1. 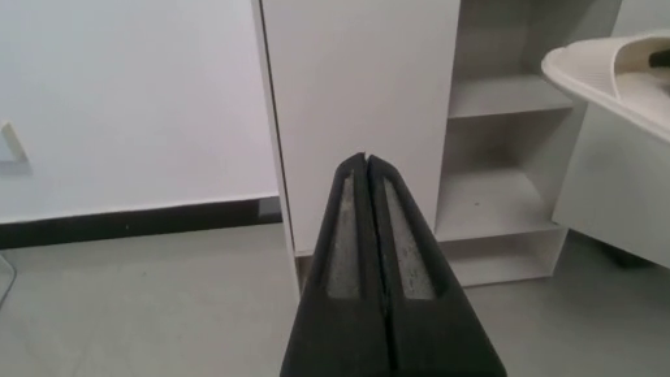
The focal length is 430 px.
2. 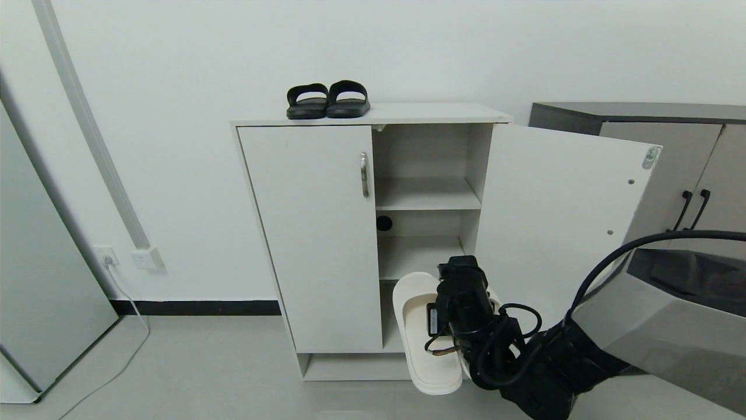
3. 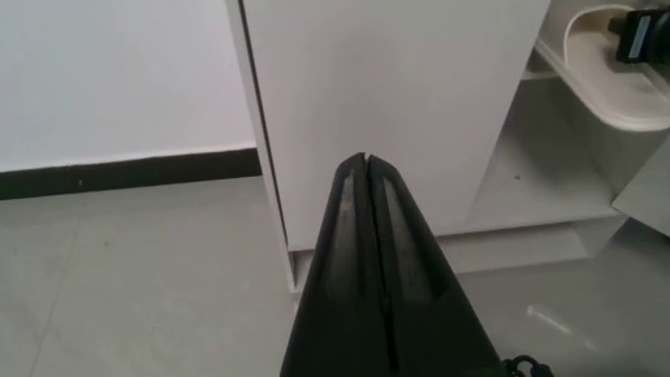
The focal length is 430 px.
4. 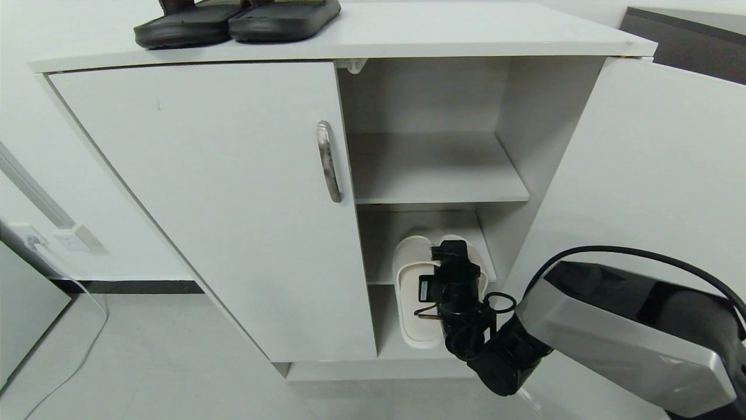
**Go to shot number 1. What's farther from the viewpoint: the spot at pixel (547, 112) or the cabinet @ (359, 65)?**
The spot at pixel (547, 112)

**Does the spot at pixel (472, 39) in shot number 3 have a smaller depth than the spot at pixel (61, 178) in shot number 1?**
Yes

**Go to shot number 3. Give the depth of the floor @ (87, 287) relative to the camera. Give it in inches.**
22.3 in

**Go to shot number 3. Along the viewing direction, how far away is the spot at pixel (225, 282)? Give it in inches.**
22.5 in

